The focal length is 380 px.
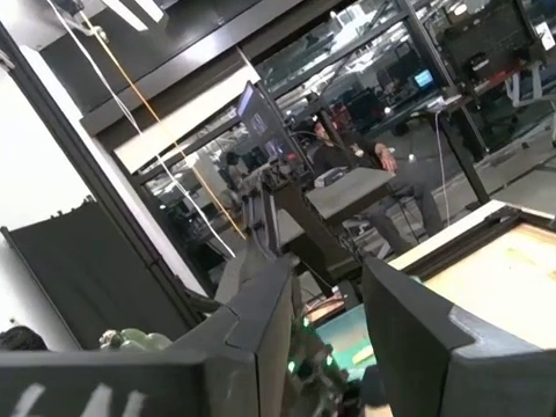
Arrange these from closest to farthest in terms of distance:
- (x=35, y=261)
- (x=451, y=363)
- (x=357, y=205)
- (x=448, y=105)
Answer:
1. (x=451, y=363)
2. (x=357, y=205)
3. (x=448, y=105)
4. (x=35, y=261)

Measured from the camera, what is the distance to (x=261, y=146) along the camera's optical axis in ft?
5.454

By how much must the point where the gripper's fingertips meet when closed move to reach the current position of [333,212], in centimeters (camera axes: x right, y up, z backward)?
(17.1, 0.5, -114.9)

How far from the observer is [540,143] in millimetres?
3477

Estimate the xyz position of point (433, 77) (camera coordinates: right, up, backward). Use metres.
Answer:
(1.514, 1.276, -3.559)

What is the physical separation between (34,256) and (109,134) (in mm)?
1340

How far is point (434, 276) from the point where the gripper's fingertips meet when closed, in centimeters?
78.7

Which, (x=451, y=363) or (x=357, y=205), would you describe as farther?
(x=357, y=205)

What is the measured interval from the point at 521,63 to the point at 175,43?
9.426 feet

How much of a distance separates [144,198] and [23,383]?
168.28 inches

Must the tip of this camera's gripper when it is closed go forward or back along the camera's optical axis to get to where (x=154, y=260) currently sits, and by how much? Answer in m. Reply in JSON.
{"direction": "forward", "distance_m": 0.703}

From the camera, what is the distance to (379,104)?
361.6cm

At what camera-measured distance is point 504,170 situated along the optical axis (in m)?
3.413

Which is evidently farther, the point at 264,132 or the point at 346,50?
the point at 346,50

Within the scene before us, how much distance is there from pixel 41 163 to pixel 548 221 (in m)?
4.223

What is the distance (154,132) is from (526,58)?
312.9 cm

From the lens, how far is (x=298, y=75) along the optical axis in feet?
11.950

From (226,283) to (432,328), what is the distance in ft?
4.888

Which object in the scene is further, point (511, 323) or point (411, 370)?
point (511, 323)

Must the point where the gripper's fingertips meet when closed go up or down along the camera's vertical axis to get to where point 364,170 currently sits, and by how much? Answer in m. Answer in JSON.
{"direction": "up", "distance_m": 0.178}

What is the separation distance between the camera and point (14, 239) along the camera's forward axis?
9.943ft

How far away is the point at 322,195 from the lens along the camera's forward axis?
159.6 centimetres

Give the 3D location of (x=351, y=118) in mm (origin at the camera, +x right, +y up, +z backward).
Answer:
(724, 878, -3645)

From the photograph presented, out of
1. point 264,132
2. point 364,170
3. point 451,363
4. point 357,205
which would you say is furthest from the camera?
point 364,170

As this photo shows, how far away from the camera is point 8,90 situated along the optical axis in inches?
146.89

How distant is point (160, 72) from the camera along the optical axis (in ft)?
11.799

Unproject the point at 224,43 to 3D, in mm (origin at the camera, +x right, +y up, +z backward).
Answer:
(-500, 1547, -3537)
